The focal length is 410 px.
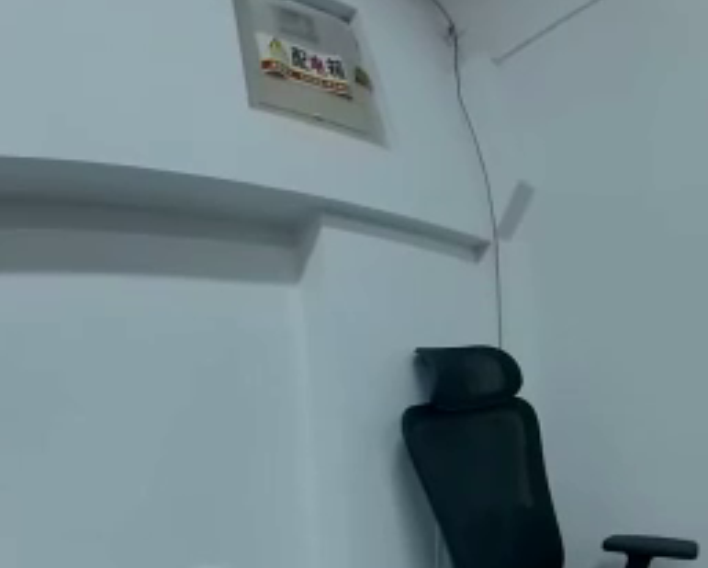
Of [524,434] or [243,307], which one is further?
[524,434]

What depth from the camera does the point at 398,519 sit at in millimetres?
928

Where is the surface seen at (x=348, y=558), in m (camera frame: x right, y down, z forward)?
(0.025, 0.588, 0.803)

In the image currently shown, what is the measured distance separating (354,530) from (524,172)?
119.8 cm

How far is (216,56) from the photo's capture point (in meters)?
0.880

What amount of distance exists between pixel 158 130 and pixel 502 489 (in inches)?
42.69

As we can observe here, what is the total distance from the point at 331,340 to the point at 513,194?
0.840m

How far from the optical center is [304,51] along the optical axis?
1.149 m

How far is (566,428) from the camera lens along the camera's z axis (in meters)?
1.236

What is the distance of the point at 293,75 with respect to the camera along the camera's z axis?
1.087 m

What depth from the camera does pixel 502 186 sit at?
1.446 m

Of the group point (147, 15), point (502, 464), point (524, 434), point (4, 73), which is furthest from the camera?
point (524, 434)

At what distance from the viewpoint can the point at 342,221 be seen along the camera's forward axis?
104.7 centimetres

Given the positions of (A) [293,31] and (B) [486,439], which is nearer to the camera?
(B) [486,439]

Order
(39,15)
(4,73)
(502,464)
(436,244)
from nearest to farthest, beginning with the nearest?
(4,73) < (39,15) < (502,464) < (436,244)

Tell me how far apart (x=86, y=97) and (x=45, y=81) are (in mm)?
83

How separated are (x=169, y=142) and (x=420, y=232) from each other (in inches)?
28.58

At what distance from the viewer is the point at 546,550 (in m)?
0.947

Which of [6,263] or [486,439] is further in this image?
[486,439]

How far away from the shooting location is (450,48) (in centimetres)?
163.4

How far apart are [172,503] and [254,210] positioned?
2.188 ft

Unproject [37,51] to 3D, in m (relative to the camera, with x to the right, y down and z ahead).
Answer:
(-0.534, -0.482, 0.607)

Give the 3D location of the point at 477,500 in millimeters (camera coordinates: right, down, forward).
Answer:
(306, 463, 892)
